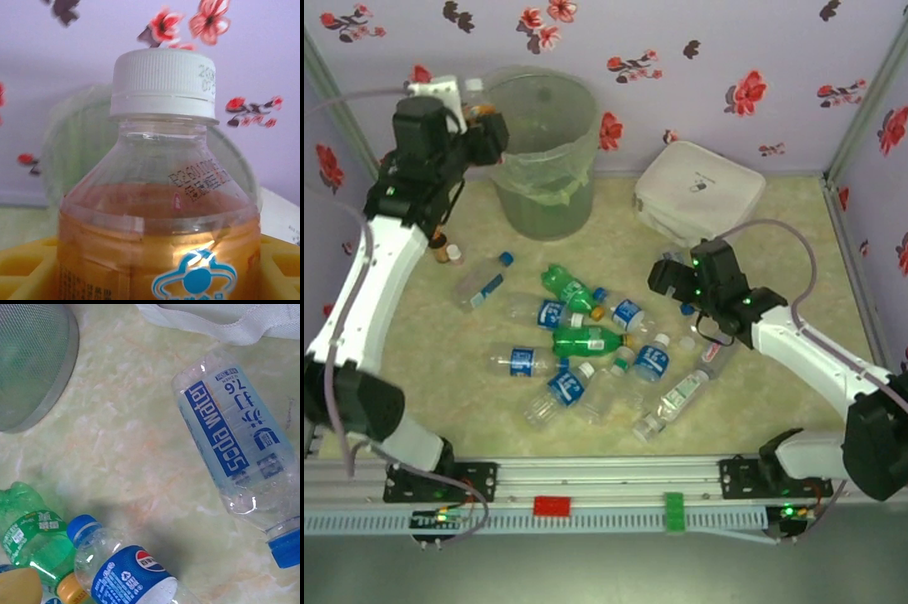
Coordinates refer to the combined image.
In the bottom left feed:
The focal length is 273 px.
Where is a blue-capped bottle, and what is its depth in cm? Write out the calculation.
Position in the image: (245, 454)
Endpoints: (213, 480), (289, 442)
Apparent span = sqrt((289 - 213)**2 + (480 - 442)**2) = 85 px
Actual span ~ 5.4 cm
Distance from the camera = focal length * actual span / apparent span = 273 * 5.4 / 85 = 17.3 cm
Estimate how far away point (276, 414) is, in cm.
22.7
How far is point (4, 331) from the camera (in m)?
0.277
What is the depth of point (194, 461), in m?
0.253
